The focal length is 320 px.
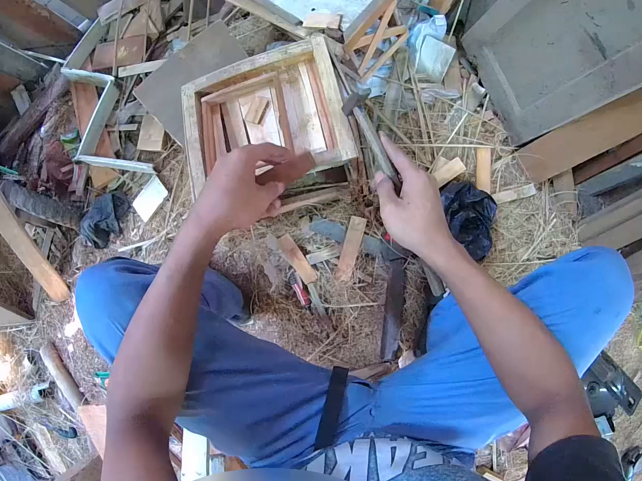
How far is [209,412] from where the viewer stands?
14.20 inches

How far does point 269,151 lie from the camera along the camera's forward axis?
1.237 feet

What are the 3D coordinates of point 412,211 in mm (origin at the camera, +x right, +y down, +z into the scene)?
(98, -32, 337)

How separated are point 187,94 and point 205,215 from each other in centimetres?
38.0

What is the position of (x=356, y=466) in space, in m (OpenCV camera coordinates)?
(0.035, 0.230, 0.265)

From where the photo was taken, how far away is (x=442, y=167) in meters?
0.691

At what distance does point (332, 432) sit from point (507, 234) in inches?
23.72

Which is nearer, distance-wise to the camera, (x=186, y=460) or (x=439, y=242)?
(x=439, y=242)

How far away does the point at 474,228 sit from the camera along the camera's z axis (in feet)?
2.146

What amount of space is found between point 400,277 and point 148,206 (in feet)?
2.415

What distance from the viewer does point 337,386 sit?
1.434 ft

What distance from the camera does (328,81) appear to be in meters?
0.489

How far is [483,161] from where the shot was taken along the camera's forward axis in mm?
702

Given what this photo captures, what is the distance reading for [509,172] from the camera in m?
0.690

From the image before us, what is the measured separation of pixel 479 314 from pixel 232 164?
1.020ft

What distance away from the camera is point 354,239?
71.5 cm

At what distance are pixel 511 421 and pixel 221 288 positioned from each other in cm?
56.8

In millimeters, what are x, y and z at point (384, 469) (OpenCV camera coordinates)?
(63, 231, 258)

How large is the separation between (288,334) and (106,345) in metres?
0.519
